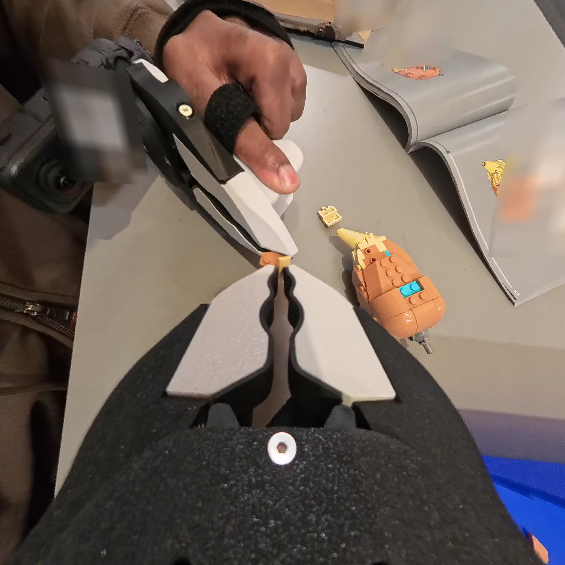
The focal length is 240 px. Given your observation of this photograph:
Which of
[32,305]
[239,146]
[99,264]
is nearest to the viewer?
[239,146]

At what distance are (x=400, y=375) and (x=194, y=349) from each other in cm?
6.4

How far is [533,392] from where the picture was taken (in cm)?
18.6

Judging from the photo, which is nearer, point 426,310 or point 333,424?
point 333,424

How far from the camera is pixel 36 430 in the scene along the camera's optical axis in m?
0.17

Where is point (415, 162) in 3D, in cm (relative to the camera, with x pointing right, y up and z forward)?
(13.9, 12.5, 24.8)

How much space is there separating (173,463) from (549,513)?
0.27 m

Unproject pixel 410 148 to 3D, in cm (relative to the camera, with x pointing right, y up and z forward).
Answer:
(13.1, 13.7, 24.3)

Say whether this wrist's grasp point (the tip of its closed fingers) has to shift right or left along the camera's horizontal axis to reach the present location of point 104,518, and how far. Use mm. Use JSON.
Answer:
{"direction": "left", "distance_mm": 30}

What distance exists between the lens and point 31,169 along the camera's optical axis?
128mm

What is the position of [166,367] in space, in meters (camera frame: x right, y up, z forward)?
(-0.034, -0.025, 0.071)

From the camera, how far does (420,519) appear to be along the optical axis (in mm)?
41

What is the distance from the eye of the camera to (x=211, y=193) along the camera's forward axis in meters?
0.15

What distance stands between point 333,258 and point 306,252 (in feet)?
0.08

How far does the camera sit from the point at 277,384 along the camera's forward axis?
0.18 meters

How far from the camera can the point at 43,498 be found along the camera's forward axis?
0.548 ft

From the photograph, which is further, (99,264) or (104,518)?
(99,264)

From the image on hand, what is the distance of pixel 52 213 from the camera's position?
15.1 centimetres

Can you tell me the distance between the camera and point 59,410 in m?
0.19

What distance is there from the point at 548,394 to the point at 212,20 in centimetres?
34.1

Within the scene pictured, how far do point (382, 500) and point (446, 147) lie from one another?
0.899 feet

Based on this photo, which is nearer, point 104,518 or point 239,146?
point 104,518

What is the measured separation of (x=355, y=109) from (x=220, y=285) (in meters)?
0.25

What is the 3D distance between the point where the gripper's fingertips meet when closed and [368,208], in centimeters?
13.7

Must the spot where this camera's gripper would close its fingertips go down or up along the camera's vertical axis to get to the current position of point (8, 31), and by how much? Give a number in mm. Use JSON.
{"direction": "up", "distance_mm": 210}

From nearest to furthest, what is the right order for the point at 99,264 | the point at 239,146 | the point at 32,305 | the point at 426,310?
the point at 239,146
the point at 426,310
the point at 32,305
the point at 99,264

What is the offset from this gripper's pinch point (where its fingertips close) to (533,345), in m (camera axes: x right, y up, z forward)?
(0.209, -0.060, 0.052)
